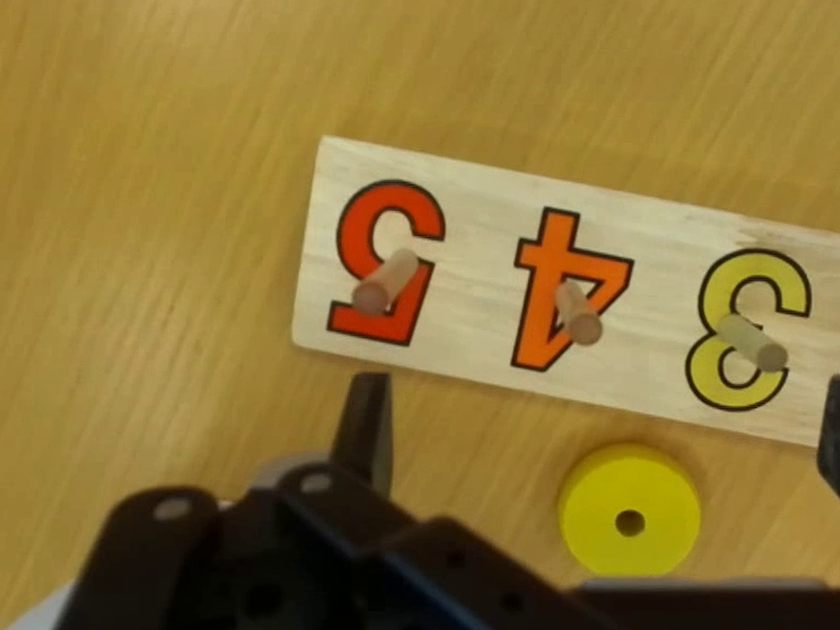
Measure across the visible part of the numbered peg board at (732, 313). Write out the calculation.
True size: about 5.3 cm
Endpoints: (711, 426), (750, 219)
Size in pixels = sqrt((750 - 711)^2 + (426 - 219)^2) = 211 px
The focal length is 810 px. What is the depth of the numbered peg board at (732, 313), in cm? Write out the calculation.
Depth = focal length * true size / size in pixels = 810 * 5.3 / 211 = 20.3 cm
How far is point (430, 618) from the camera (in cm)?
8.5
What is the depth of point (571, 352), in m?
0.202
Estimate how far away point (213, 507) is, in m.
0.108
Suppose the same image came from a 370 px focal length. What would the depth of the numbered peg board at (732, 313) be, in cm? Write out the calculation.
Depth = focal length * true size / size in pixels = 370 * 5.3 / 211 = 9.3 cm
